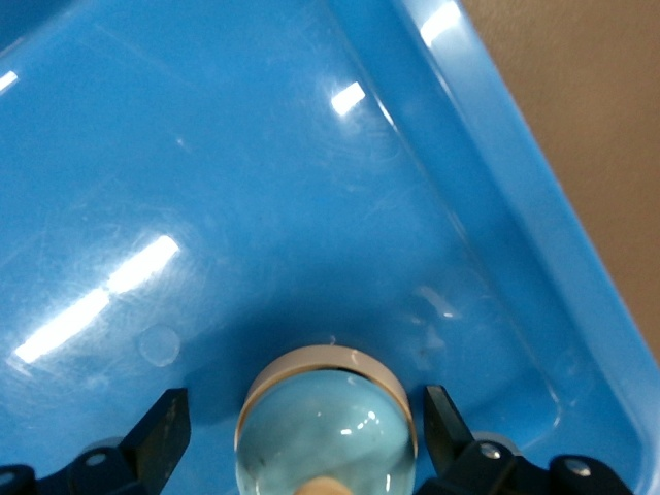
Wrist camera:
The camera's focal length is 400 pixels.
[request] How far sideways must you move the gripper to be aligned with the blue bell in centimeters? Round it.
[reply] right: 1 centimetre
